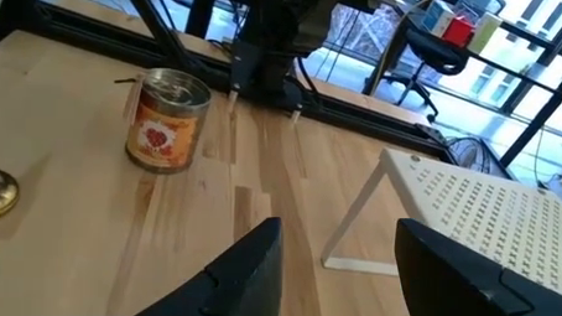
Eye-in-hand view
Of the point at (238,223) and the point at (25,302), the one with the larger depth is the point at (238,223).
Between the point at (25,302) and the point at (359,237), the distance is 34 cm.
The point at (16,125) is at a depth of 43 cm.
The point at (21,298) is at a depth of 30 cm.
Of the point at (359,237) and the point at (406,229), the more distant from the viewpoint is the point at (359,237).
As the crow flies, the point at (238,223) to the point at (16,125) is 25 cm.
